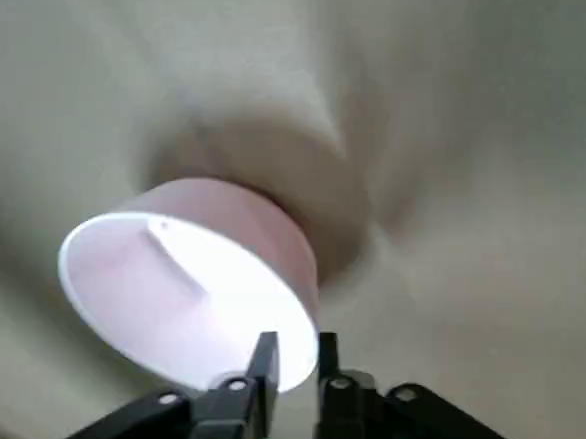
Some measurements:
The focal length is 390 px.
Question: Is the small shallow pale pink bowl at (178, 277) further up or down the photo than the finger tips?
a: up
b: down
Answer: a

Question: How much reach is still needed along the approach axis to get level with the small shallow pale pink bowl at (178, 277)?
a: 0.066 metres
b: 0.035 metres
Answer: a

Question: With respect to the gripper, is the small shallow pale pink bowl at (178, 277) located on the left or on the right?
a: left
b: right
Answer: a

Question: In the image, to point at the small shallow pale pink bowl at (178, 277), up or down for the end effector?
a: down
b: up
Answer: b

